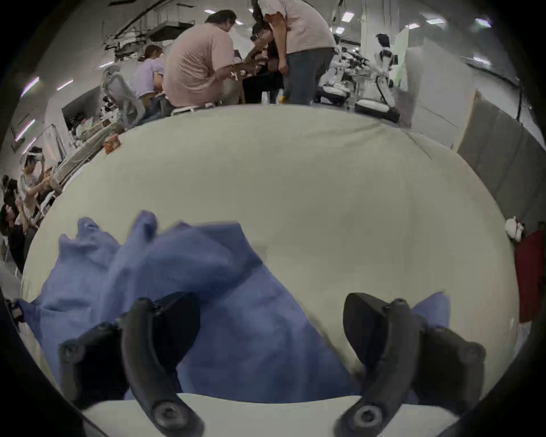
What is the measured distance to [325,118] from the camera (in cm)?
38.0

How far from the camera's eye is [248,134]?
30.2 cm

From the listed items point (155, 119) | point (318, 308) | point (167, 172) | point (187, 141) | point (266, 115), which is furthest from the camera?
point (155, 119)

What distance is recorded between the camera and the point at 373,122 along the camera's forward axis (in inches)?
15.75

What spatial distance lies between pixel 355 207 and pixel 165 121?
2.533ft

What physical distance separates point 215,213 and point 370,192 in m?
0.188

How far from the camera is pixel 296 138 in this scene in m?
0.282

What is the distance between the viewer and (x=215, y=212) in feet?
0.543

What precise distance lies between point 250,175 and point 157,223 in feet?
0.433

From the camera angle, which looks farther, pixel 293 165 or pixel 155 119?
pixel 155 119

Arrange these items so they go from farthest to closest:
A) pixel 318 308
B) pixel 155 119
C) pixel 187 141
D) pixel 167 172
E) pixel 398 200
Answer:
pixel 155 119 → pixel 187 141 → pixel 167 172 → pixel 398 200 → pixel 318 308

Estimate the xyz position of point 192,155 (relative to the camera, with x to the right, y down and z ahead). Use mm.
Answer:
(-147, -117, 259)

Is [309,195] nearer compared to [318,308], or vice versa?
[318,308]

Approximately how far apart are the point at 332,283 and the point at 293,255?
40 millimetres

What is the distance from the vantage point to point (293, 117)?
0.378 m

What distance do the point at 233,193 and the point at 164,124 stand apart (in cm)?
60.5

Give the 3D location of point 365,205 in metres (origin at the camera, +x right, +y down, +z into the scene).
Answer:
(0.106, -0.015, 0.165)

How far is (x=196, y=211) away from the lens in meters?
0.168

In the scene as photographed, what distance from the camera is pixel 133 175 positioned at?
0.238 metres

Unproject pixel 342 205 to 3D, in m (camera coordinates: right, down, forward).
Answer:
(0.076, -0.015, 0.167)

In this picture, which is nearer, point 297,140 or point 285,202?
point 285,202

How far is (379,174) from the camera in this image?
20.6 cm

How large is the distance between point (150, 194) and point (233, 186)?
13.3 centimetres
